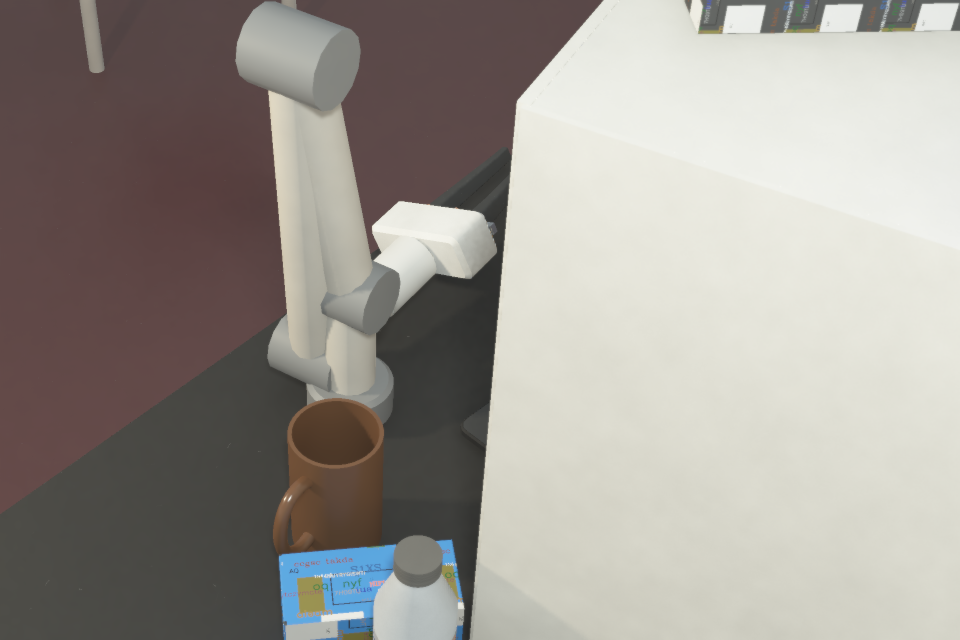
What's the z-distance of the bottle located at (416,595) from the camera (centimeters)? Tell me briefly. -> The depth is 90.1 cm.
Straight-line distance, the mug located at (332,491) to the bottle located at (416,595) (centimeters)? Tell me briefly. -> approx 16.0 cm
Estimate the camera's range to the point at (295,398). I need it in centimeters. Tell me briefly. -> Depth: 122.2 cm.
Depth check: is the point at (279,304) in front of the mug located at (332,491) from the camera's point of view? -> No.
